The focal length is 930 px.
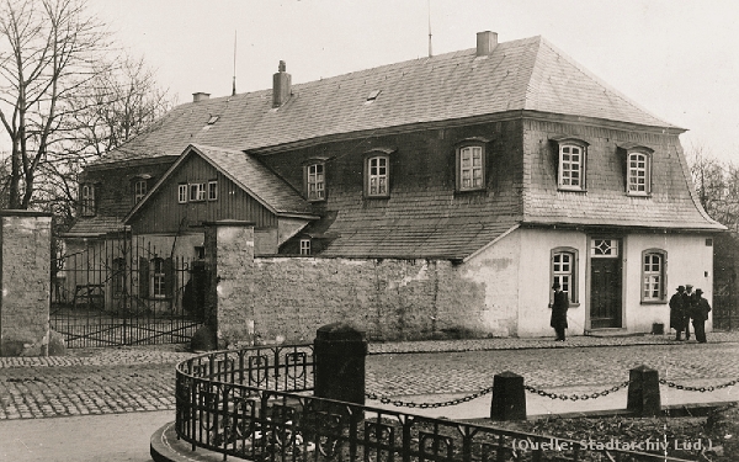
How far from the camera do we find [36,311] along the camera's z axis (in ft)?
57.1

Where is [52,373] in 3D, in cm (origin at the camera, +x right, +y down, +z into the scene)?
(-518, 233, 1515)

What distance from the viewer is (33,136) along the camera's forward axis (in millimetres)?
32062

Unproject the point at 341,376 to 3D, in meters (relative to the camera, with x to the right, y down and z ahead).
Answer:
(-0.29, 1.51, 9.62)

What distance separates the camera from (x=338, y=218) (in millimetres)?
30953

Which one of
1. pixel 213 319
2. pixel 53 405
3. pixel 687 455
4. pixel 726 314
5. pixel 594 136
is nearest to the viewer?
pixel 687 455

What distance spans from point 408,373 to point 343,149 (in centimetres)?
1671

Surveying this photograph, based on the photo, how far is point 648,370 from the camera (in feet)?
36.5

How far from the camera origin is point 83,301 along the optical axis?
3734 cm

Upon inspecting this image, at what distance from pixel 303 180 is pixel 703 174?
3219 centimetres

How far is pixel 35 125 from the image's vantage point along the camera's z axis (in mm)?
30688

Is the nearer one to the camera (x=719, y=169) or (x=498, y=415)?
(x=498, y=415)

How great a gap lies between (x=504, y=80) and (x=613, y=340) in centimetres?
881

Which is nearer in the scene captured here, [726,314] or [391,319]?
[391,319]

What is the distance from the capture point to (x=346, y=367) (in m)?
9.62

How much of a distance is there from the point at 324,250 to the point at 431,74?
23.7ft

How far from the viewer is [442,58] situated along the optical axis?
1284 inches

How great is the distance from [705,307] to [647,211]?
4.33 m

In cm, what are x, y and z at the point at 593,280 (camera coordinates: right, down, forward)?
(652, 144, 2706)

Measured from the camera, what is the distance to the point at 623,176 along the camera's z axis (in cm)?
2822

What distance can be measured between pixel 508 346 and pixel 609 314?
6.83m

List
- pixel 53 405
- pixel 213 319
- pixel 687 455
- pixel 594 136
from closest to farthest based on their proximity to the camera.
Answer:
pixel 687 455 < pixel 53 405 < pixel 213 319 < pixel 594 136

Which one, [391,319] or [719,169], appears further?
[719,169]
